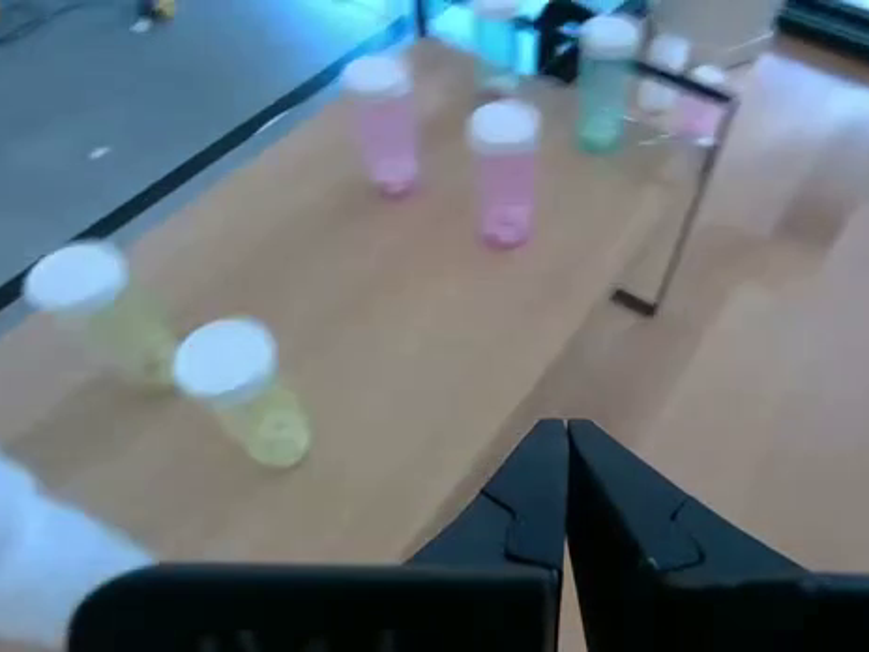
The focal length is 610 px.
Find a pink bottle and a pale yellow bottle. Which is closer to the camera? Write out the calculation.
Pink bottle: at (506, 122), depth ≈ 24.0 cm
Pale yellow bottle: at (227, 356), depth ≈ 17.8 cm
Depths: 17.8 < 24.0
Closer: pale yellow bottle
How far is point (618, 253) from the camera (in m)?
0.284
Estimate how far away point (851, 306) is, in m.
0.454
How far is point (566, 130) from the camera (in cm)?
33.3
